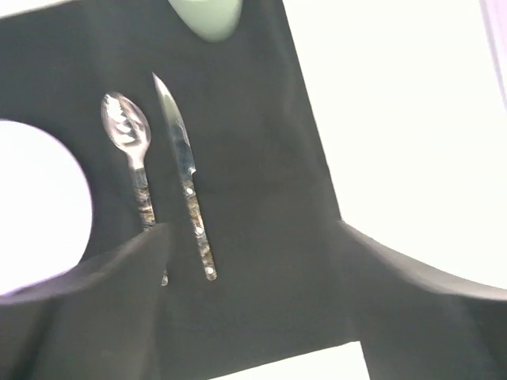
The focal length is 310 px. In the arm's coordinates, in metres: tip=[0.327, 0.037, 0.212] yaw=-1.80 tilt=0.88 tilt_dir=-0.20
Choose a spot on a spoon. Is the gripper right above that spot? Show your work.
Spoon: pixel (125, 123)
Spot straight below the gripper: (259, 210)
Error right in the picture ~ -0.144 m
Error up in the picture ~ 0.095 m
Picture right, in the arm's axes = (cos(yaw), sin(yaw)) = (cos(-1.80), sin(-1.80)) = (-0.227, -0.974)
Picture up, in the arm's axes = (-sin(yaw), cos(yaw)) = (0.974, -0.227)
Move = error right * picture right + error up * picture up = -0.144 * (-0.227, -0.974) + 0.095 * (0.974, -0.227) = (0.125, 0.119) m
Goal = tip + move = (0.327, 0.037) + (0.125, 0.119) = (0.452, 0.156) m
Distance to move = sqrt(0.125**2 + 0.119**2) = 0.173 m
Lined up (within 0.02 m)? 0.173 >= 0.02, so no
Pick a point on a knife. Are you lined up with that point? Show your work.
Knife: pixel (177, 130)
Spot straight below the gripper: (259, 210)
Error right in the picture ~ -0.093 m
Error up in the picture ~ 0.090 m
Picture right, in the arm's axes = (cos(yaw), sin(yaw)) = (cos(-1.80), sin(-1.80)) = (-0.227, -0.974)
Picture up, in the arm's axes = (-sin(yaw), cos(yaw)) = (0.974, -0.227)
Move = error right * picture right + error up * picture up = -0.093 * (-0.227, -0.974) + 0.090 * (0.974, -0.227) = (0.109, 0.070) m
Goal = tip + move = (0.327, 0.037) + (0.109, 0.070) = (0.436, 0.107) m
Distance to move = sqrt(0.109**2 + 0.070**2) = 0.130 m
Lined up (within 0.02 m)? 0.130 >= 0.02, so no
